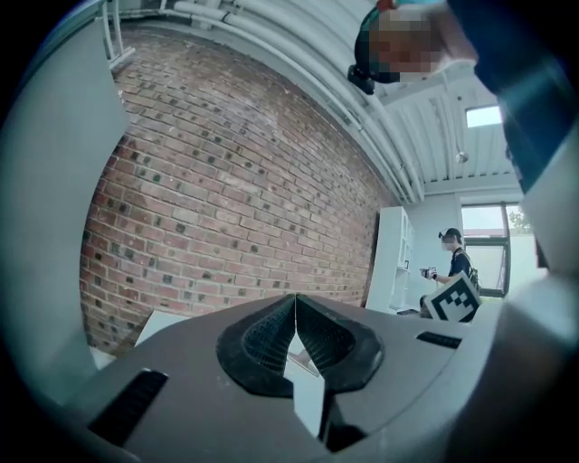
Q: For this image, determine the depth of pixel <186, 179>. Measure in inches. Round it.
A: 20 in
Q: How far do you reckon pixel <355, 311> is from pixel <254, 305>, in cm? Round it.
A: 7 cm
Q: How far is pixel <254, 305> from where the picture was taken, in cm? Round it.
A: 9 cm
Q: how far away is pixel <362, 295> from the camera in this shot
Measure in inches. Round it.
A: 52 in
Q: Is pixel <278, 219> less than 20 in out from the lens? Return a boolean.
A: false
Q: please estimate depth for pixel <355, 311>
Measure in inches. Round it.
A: 3 in
